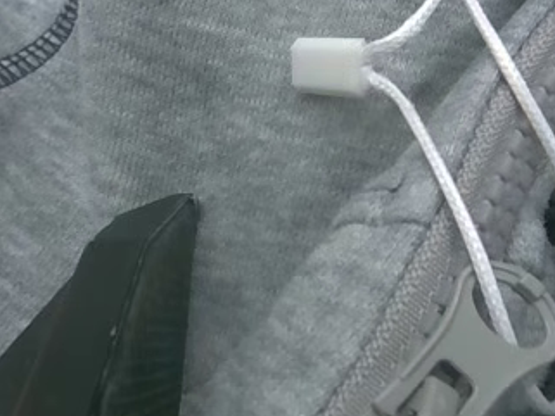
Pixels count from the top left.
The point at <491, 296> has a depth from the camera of 7.7 centimeters.
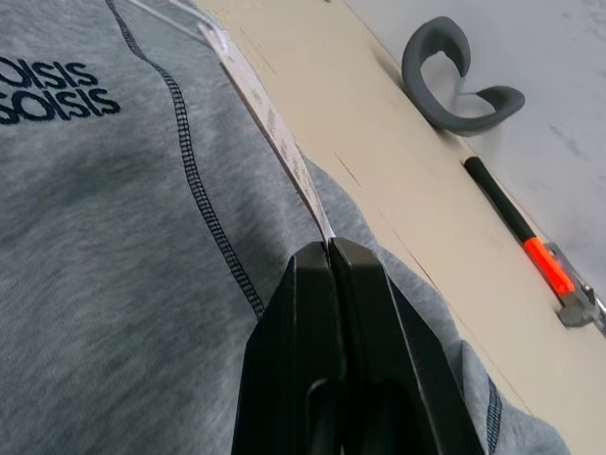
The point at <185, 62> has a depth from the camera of 18.4 centimeters.
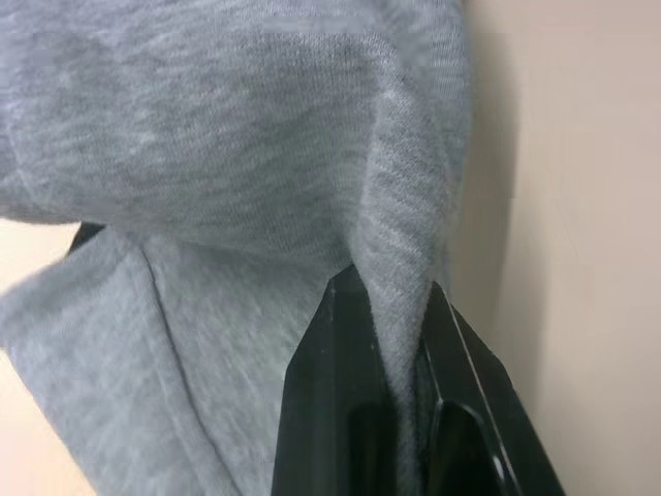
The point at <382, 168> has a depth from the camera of 6.8 centimeters.
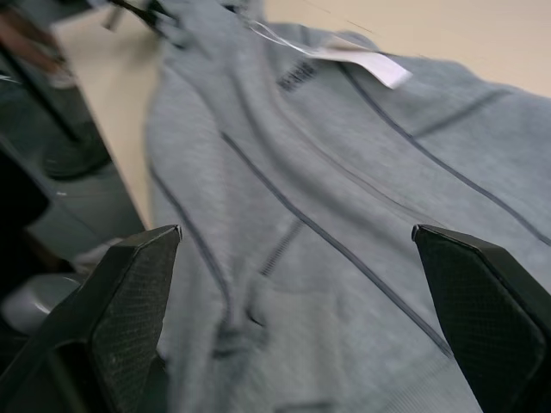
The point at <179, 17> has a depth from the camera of 43.5 centimeters.
